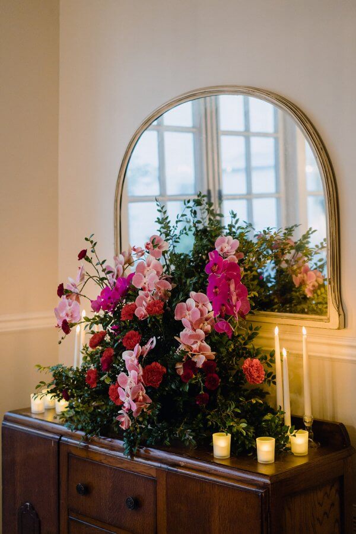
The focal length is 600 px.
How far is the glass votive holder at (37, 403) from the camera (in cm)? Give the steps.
Opposite edges: (37, 393), (37, 414)
True span ~ 7.6 cm
Span in pixels = 414 - 393 = 21 px
Distance = focal length * true span / span in pixels = 600 * 7.6 / 21 = 217.1 cm
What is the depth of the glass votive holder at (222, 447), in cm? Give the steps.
Opposite edges: (221, 432), (221, 459)
True span ~ 7.4 cm
Span in pixels = 459 - 432 = 27 px
Distance = focal length * true span / span in pixels = 600 * 7.4 / 27 = 164.4 cm
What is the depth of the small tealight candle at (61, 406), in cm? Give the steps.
Opposite edges: (61, 399), (61, 414)
True span ~ 5.3 cm
Span in pixels = 414 - 399 = 15 px
Distance = focal length * true span / span in pixels = 600 * 5.3 / 15 = 212.0 cm
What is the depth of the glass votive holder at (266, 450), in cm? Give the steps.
Opposite edges: (265, 436), (265, 464)
True span ~ 7.4 cm
Span in pixels = 464 - 436 = 28 px
Distance = focal length * true span / span in pixels = 600 * 7.4 / 28 = 158.6 cm
